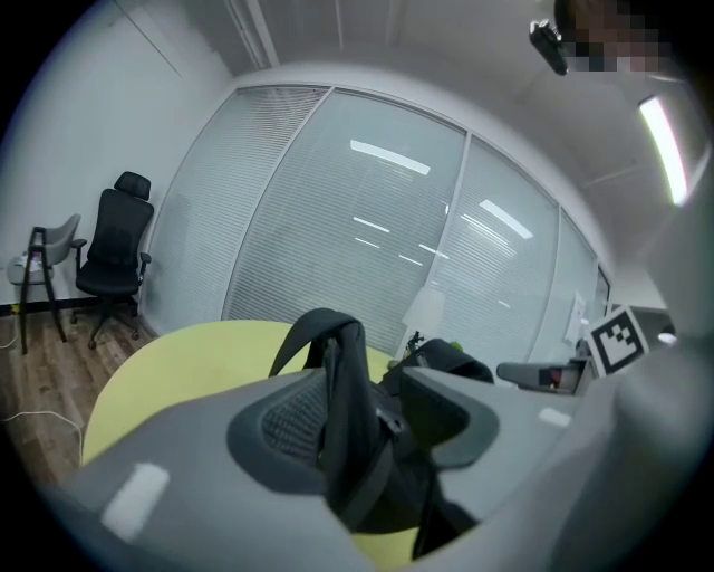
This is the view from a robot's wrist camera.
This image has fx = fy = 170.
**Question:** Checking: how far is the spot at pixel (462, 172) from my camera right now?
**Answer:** 884mm

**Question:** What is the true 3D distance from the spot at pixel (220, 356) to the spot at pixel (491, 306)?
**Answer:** 1343mm

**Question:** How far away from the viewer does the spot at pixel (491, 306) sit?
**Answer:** 916mm

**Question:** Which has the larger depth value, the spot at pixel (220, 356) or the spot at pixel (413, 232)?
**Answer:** the spot at pixel (413, 232)

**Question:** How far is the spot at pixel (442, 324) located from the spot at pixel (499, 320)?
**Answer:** 451mm

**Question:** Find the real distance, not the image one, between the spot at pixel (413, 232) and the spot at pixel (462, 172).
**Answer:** 589mm

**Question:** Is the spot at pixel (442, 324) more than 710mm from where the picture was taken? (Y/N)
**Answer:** Y

